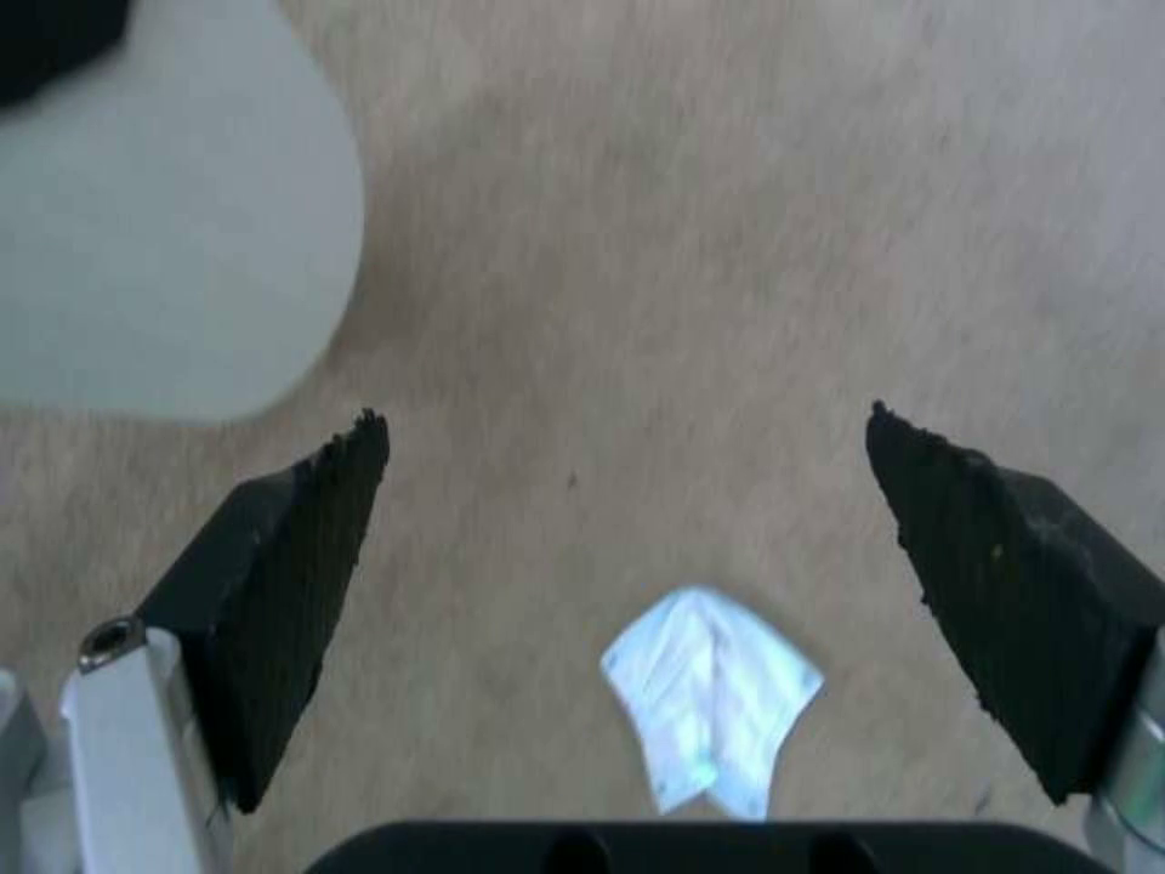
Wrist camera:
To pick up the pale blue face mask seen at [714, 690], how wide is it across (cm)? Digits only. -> 12.0
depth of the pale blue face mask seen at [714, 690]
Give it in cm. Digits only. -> 38.4
